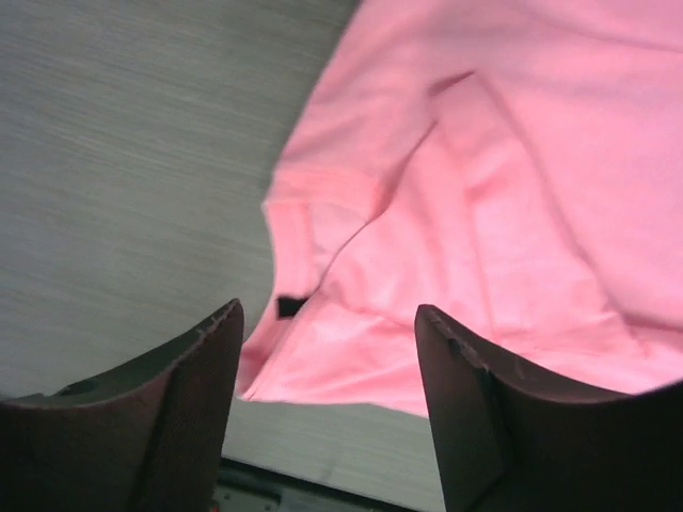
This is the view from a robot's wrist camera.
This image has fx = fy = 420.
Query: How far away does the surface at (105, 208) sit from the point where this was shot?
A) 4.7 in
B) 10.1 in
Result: B
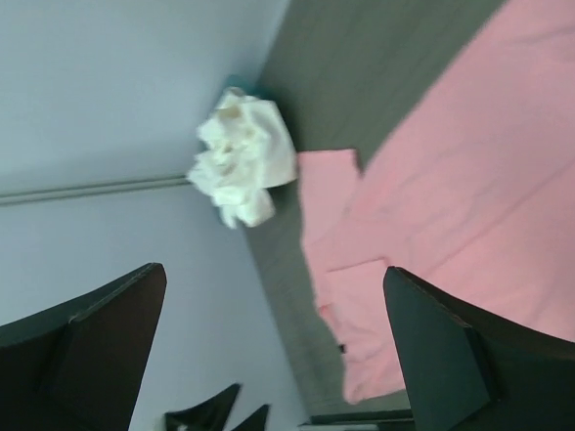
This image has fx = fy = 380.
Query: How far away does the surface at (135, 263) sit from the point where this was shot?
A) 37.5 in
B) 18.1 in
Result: A
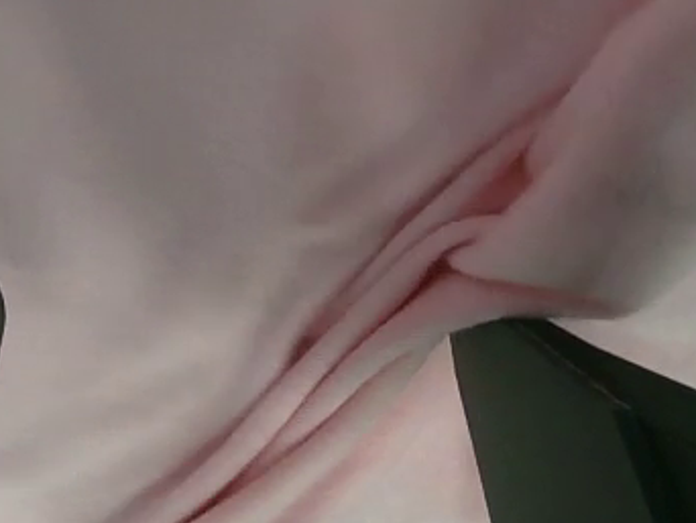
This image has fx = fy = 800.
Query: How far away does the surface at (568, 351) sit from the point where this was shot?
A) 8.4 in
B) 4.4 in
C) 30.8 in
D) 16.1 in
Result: B
